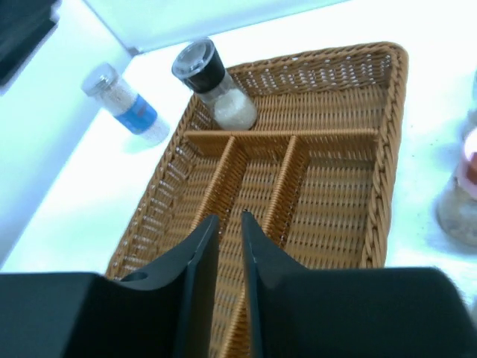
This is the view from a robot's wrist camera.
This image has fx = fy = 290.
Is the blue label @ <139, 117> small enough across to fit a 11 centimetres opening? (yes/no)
yes
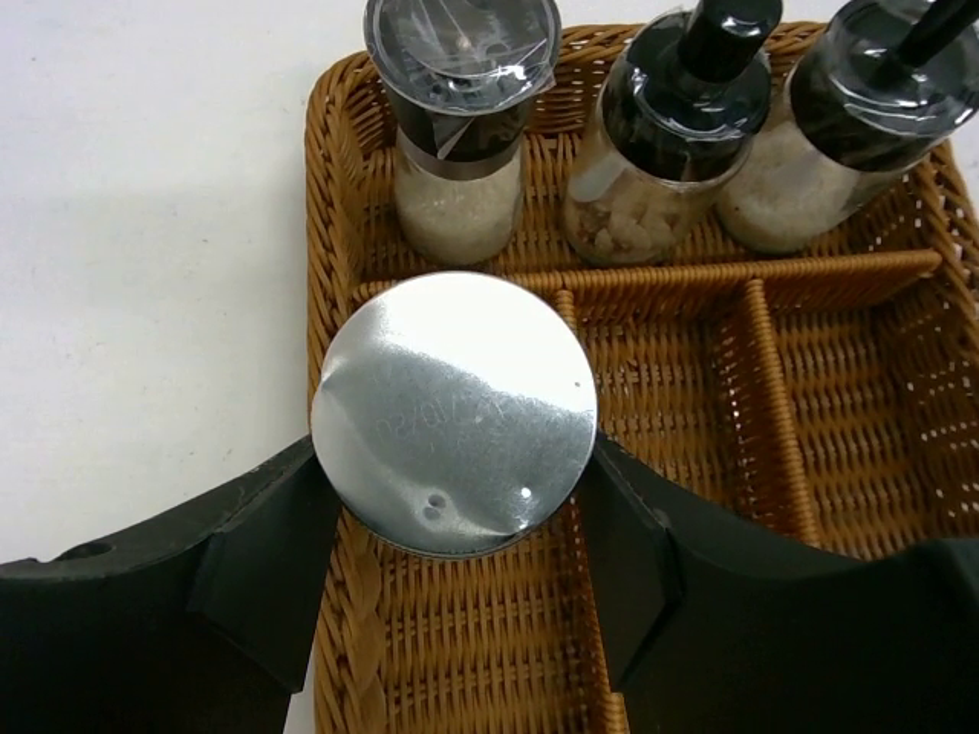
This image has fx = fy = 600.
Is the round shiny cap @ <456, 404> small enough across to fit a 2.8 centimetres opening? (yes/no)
no
